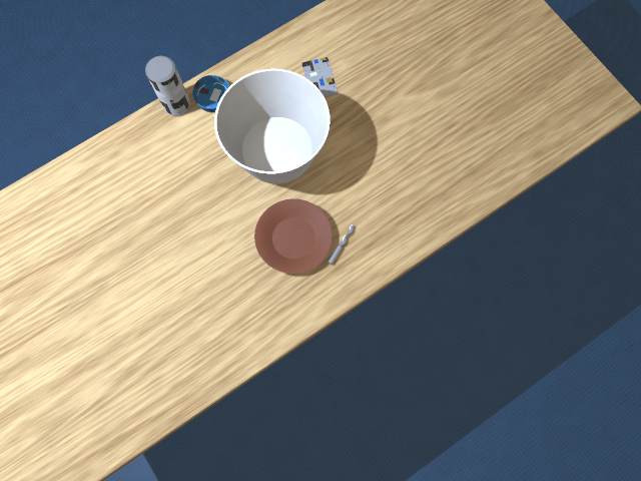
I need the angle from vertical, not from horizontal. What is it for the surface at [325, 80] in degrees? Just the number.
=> 90
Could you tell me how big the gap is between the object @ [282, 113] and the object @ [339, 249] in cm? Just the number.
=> 13.2
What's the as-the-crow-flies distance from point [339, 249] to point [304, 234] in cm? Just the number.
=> 6.9
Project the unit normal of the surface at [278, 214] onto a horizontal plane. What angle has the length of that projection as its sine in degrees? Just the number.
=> 29
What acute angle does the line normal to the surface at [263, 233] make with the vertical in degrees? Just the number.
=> 29
